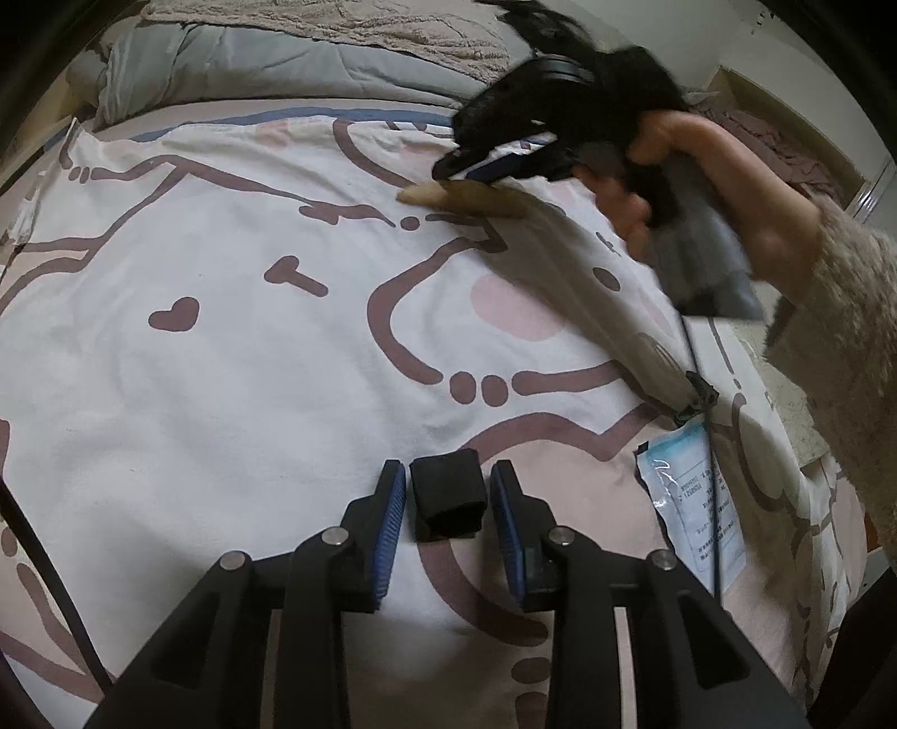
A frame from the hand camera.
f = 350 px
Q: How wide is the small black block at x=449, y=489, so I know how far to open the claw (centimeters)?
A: 2.3 centimeters or so.
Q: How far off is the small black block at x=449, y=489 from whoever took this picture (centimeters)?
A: Looks like 10.7 centimeters.
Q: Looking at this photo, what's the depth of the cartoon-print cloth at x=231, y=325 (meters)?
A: The cartoon-print cloth at x=231, y=325 sits about 0.124 meters away.
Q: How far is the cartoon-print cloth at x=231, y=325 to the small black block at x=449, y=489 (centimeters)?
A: Approximately 11.0 centimeters.
